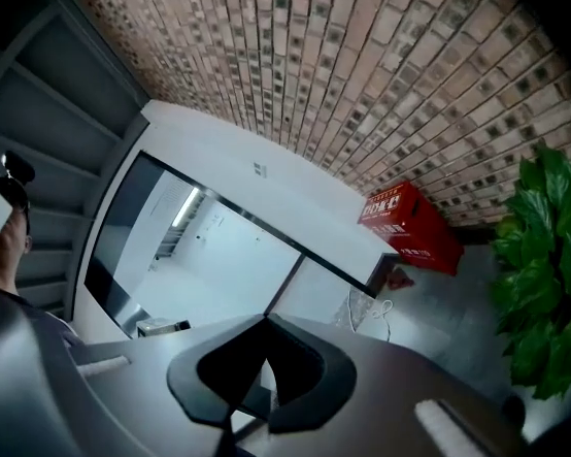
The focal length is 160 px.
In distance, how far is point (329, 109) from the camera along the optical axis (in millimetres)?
586

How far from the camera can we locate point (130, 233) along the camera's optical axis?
4.722 ft

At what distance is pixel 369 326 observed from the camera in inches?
40.25

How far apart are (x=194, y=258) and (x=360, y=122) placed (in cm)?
445.1

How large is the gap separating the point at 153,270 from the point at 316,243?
345.2 cm

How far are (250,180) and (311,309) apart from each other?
74.99 inches

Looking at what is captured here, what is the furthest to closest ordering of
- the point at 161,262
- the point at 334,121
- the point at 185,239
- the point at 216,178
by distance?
1. the point at 185,239
2. the point at 161,262
3. the point at 216,178
4. the point at 334,121

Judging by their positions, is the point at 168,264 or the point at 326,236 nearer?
the point at 326,236

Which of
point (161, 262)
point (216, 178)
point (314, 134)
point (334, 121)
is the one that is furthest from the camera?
point (161, 262)

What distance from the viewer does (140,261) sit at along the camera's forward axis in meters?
1.876

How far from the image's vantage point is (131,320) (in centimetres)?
104.8

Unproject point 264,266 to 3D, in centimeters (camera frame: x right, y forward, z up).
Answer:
(-54.6, 396.3, -99.9)

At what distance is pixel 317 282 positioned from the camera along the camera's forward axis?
249.9cm

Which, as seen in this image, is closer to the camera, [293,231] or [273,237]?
[293,231]

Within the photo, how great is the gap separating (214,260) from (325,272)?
9.467 ft

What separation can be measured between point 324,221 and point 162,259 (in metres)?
4.127

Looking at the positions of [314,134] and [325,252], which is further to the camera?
[325,252]

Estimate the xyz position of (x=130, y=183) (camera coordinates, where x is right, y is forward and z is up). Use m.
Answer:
(-1.615, 1.159, 0.512)

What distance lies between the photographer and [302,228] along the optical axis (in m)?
1.170

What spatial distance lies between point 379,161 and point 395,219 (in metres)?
0.289

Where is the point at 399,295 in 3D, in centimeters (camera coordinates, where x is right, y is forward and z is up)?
(84.5, 96.7, -47.4)

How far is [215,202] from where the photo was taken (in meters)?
4.018

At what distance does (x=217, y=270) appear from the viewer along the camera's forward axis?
381.3 centimetres
